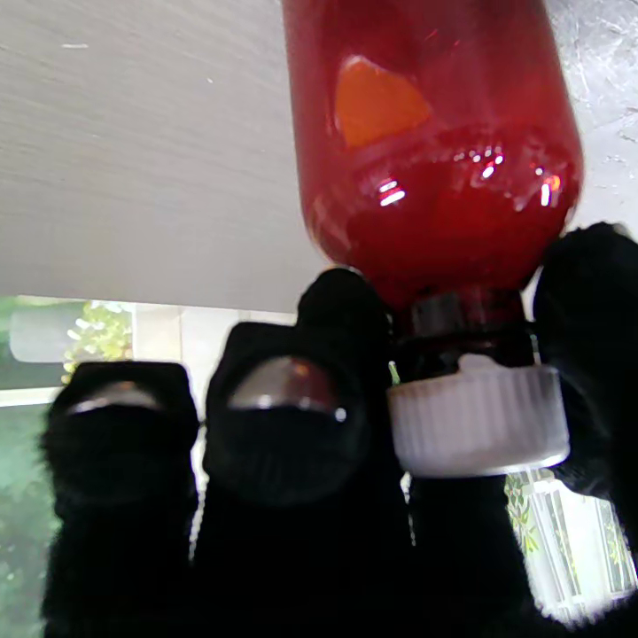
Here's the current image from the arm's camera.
<question>how wide would u say the white ribbed cap at (476,417) is
Options: 4.0 cm | 7.9 cm | 2.0 cm</question>
<answer>2.0 cm</answer>
<question>Check the length of the white ribbed cap at (476,417).
Options: 0.6 cm | 1.3 cm | 2.9 cm</question>
<answer>2.9 cm</answer>
